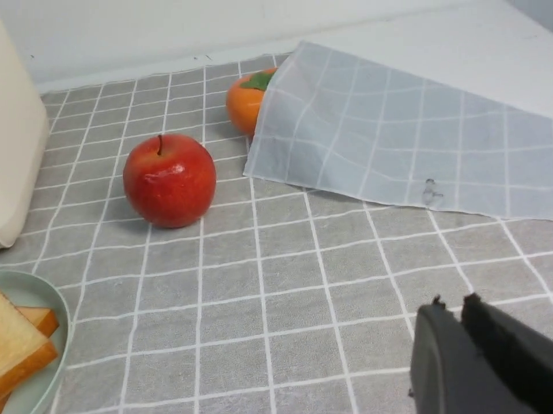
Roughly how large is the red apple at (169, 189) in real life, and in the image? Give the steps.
Real size ≈ 8.2 cm
Endpoints: (169, 134), (169, 227)
Size in the image = 227 - 134 = 93 px
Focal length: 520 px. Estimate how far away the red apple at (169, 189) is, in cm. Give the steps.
Depth = focal length × real size / size in the image = 520 × 8.2 / 93 = 45.8 cm
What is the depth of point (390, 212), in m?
0.44
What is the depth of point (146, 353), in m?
0.37
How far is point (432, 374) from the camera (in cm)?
8.9
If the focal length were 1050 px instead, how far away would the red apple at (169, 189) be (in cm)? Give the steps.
Depth = focal length × real size / size in the image = 1050 × 8.2 / 93 = 92.6 cm
